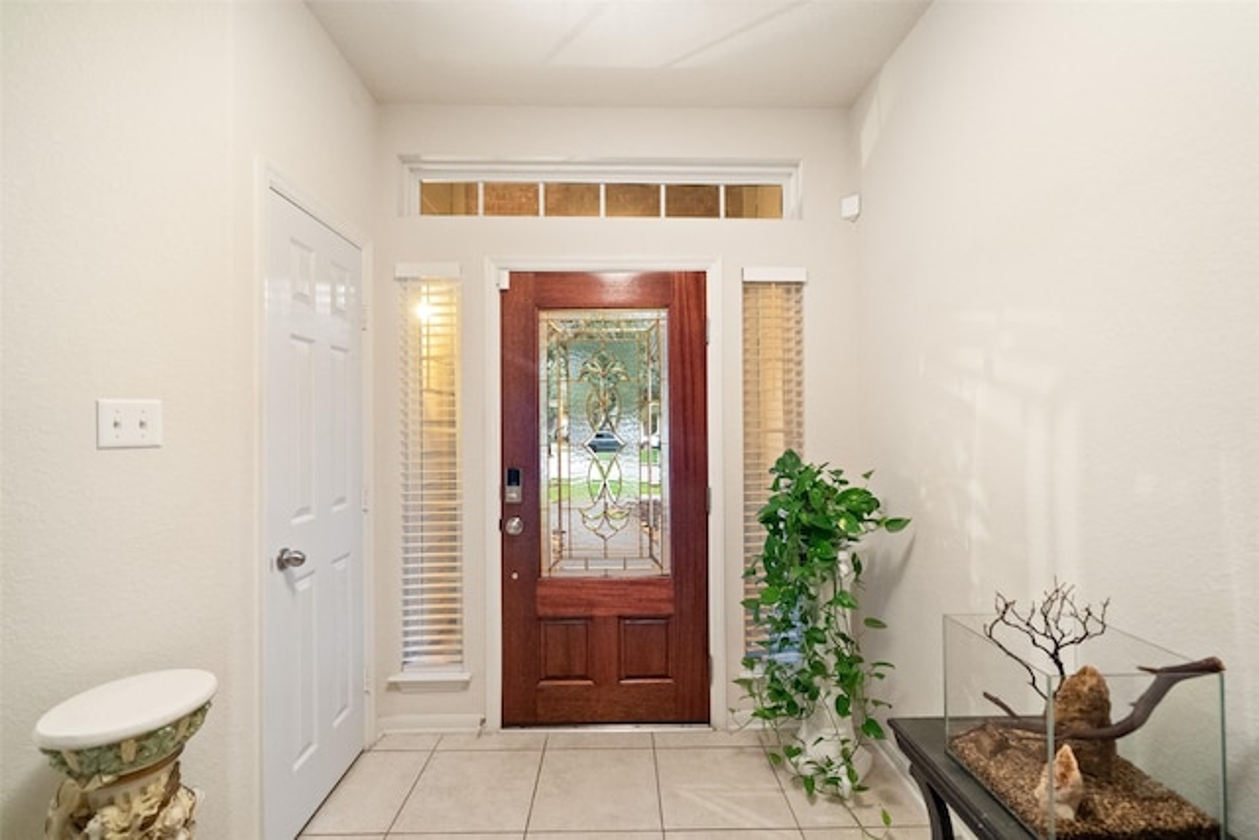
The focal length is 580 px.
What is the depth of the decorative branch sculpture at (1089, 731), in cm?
95.5
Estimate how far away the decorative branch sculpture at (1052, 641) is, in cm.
139.7
